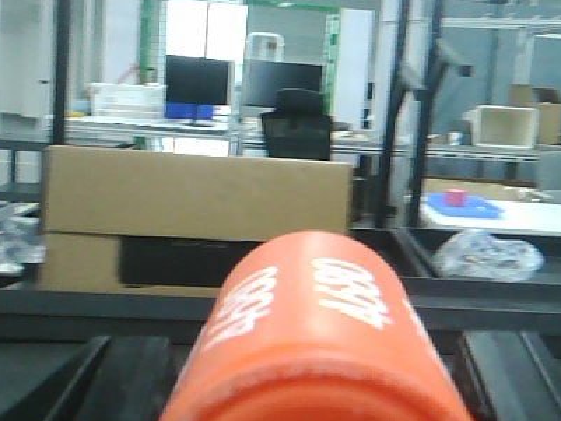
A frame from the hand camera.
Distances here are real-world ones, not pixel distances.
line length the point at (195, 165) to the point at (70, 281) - 24 centimeters
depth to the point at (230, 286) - 15 centimeters
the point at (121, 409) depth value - 9 centimeters
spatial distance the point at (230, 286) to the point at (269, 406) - 7 centimeters
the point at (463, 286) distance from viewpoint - 124 centimeters
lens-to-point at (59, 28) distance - 186 centimeters
